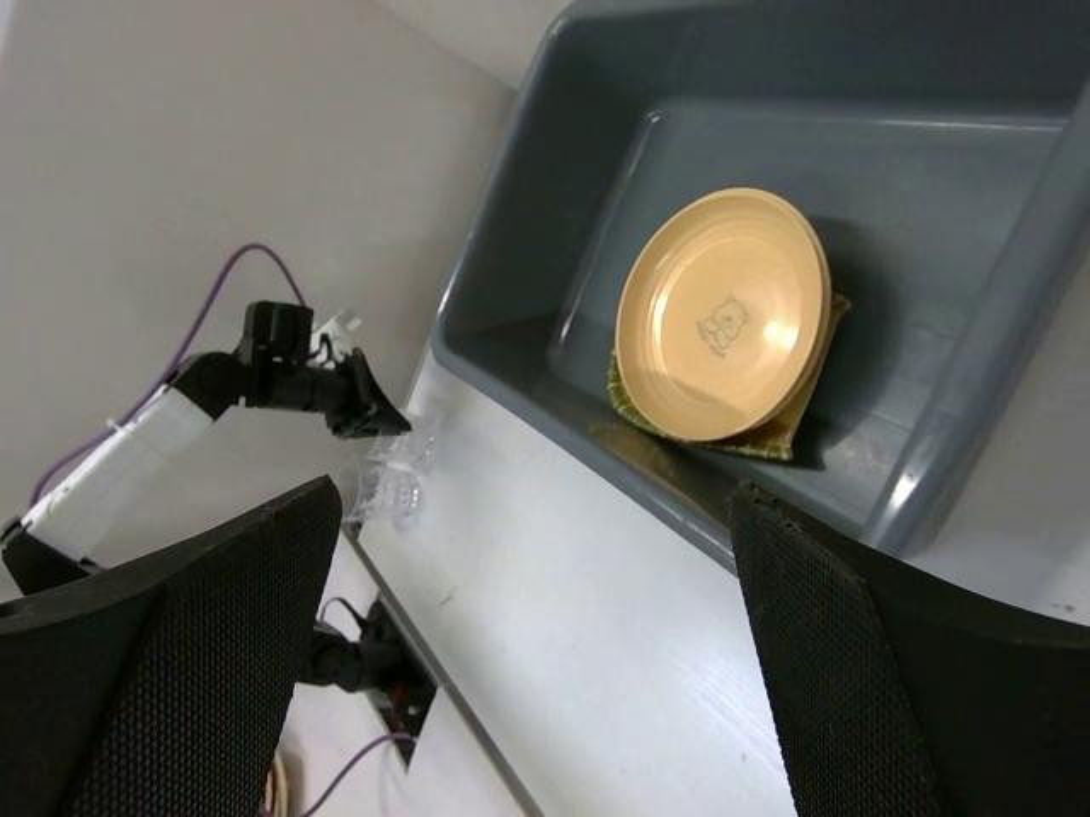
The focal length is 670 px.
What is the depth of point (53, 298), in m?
0.771
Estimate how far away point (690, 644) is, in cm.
56.0
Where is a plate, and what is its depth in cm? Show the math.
Location: (724, 307)
Edges: (634, 403), (810, 228)
Size in pixels = √((810 - 634)² + (403 - 228)²) = 248 px
Physical size ≈ 20.0 cm
Distance from the camera = focal length × physical size / size in pixels = 670 × 20.0 / 248 = 54.0 cm
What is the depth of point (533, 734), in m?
0.673
